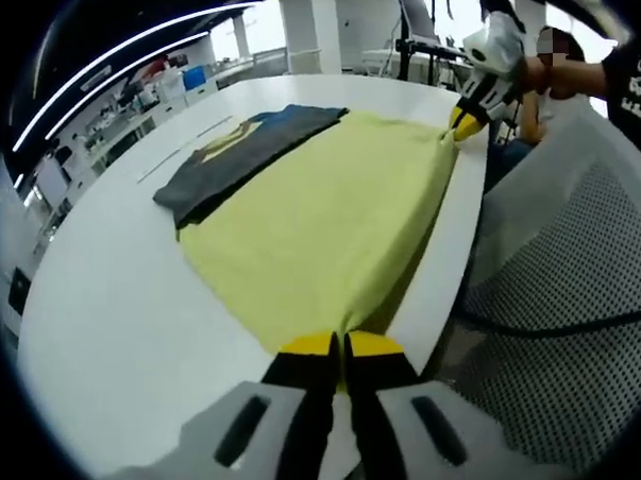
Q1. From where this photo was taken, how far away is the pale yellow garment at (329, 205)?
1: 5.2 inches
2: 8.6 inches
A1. 2

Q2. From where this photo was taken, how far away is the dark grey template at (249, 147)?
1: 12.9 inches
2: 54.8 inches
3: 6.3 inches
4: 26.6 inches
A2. 1

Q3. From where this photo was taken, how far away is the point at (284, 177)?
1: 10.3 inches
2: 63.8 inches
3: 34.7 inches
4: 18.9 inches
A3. 1

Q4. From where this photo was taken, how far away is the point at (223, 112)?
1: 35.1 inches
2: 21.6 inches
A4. 2

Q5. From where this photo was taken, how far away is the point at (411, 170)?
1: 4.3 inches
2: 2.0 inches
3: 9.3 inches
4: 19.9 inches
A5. 3

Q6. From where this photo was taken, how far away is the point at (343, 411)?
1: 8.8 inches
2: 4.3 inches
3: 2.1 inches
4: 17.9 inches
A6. 2

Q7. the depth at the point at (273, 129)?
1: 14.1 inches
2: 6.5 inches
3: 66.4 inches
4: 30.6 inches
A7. 1

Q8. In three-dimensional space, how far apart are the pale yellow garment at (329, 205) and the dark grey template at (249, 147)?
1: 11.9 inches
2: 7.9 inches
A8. 2

